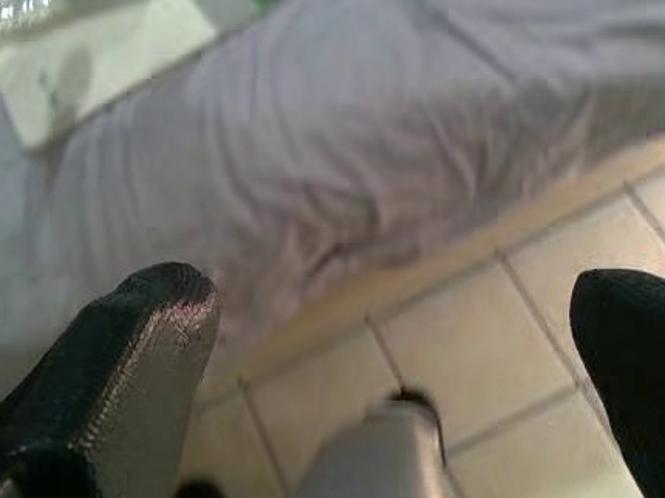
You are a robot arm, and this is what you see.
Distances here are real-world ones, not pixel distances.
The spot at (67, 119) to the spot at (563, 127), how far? approx. 32.5cm
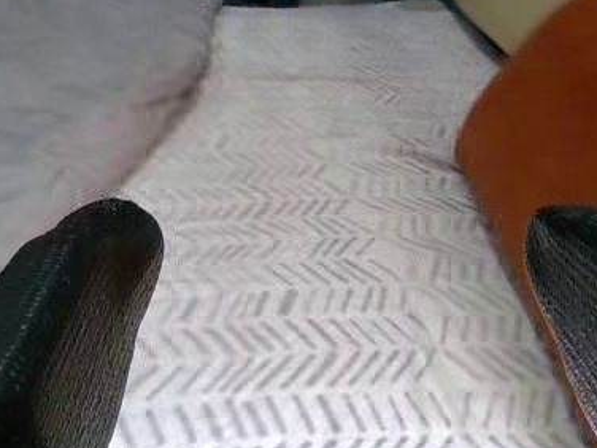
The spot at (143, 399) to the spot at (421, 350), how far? approx. 21.2cm
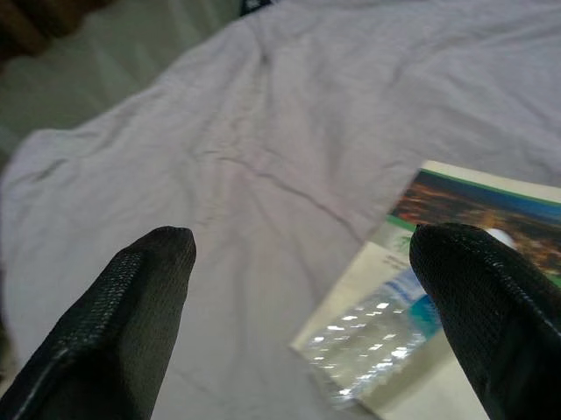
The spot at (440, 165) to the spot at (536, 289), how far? approx. 40.0cm
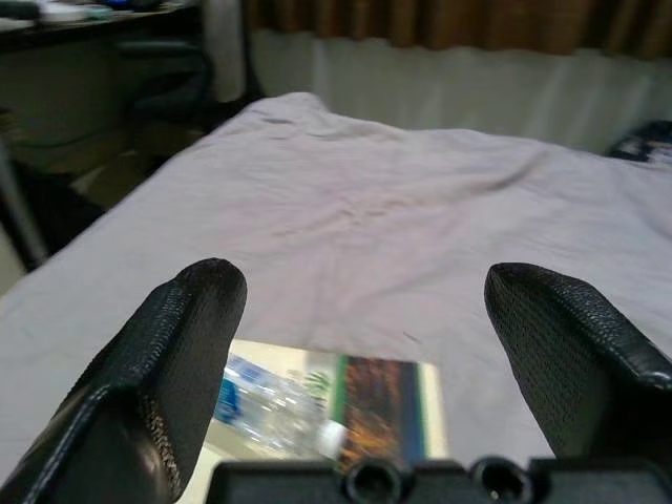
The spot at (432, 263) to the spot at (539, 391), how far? approx. 52.2cm
